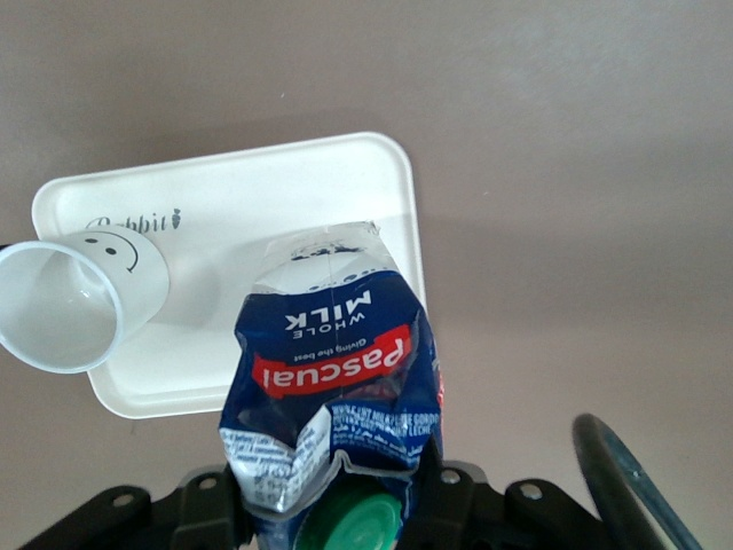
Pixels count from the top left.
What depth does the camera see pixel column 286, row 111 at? That's 33.6 cm.
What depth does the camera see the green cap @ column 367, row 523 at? That's 11.4 cm.
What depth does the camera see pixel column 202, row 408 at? That's 40.3 cm.
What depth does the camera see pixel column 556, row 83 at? That's 32.6 cm.
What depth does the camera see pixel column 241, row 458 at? That's 11.3 cm.
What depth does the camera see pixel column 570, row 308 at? That's 37.9 cm.
